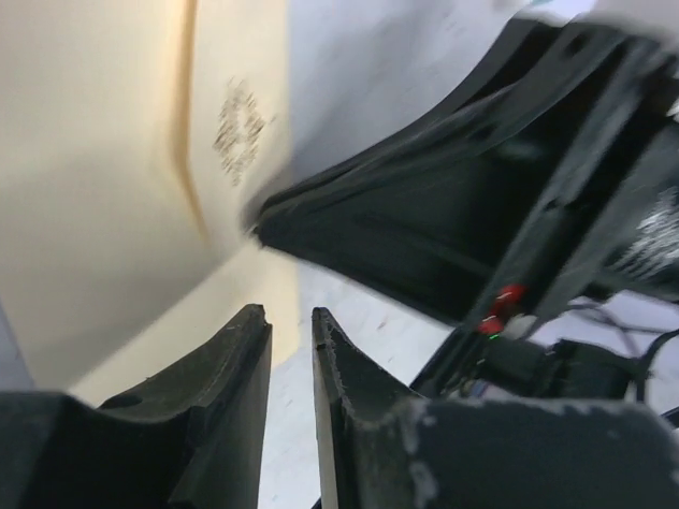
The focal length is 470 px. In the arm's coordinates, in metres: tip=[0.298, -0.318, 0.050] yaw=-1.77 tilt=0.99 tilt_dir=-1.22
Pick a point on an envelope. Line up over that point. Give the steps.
Envelope: pixel (105, 113)
Going straight down, the gripper lands at: (208, 282)
Error right in the picture ~ -0.030 m
Error up in the picture ~ 0.062 m
Picture right, in the arm's axes = (cos(yaw), sin(yaw)) = (cos(-1.77), sin(-1.77)) = (-0.198, -0.980)
Picture up, in the arm's axes = (-sin(yaw), cos(yaw)) = (0.980, -0.198)
Move = error right * picture right + error up * picture up = -0.030 * (-0.198, -0.980) + 0.062 * (0.980, -0.198) = (0.067, 0.017) m
New position = tip + move = (0.298, -0.318) + (0.067, 0.017) = (0.365, -0.301) m
Length of the move = sqrt(0.067**2 + 0.017**2) = 0.069 m
Lined up already (within 0.02 m)? 0.069 >= 0.02, so no
